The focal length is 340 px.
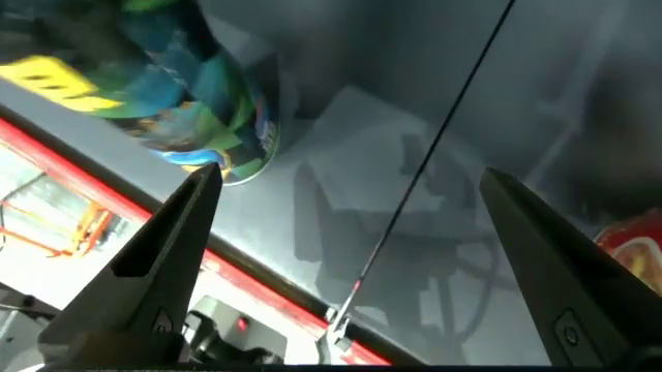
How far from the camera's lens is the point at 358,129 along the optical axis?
223 millimetres

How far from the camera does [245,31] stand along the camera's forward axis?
24.7 cm

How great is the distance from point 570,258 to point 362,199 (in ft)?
0.452

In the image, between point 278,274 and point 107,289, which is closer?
point 107,289

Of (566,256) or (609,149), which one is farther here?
(609,149)

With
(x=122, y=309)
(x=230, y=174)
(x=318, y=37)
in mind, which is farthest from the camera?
(x=318, y=37)

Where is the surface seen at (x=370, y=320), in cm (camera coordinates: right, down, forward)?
(2.3, 7.9, 19.5)

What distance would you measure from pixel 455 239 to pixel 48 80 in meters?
0.197

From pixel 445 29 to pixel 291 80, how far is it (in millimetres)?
112

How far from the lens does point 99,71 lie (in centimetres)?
8.6

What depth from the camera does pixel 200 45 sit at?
10.9 cm

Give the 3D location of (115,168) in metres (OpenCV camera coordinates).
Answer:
(-0.149, -0.011, 0.233)

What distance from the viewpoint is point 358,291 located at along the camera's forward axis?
0.200 meters

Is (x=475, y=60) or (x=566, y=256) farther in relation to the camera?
(x=475, y=60)

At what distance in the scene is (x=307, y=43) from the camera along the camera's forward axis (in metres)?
0.240

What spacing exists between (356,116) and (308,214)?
0.072 m

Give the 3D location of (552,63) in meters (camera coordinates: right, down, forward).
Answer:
(0.147, -0.080, 0.222)

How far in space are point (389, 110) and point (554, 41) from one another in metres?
0.121

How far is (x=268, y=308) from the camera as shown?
0.207 m

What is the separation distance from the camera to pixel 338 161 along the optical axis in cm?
21.9

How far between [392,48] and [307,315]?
184 mm

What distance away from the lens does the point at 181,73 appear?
10.6cm

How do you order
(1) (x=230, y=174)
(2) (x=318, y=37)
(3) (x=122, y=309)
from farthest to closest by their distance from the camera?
(2) (x=318, y=37)
(1) (x=230, y=174)
(3) (x=122, y=309)
